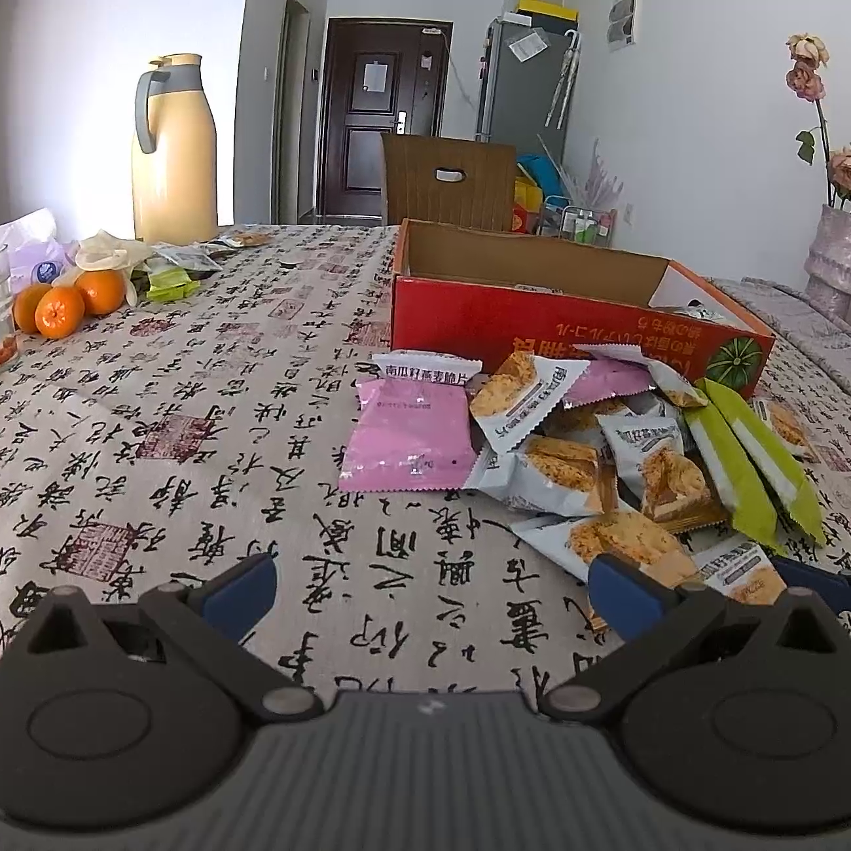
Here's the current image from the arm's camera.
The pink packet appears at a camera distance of 25.5 cm.
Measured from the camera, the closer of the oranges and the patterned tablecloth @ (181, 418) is the patterned tablecloth.
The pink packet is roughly 6.2 cm across.
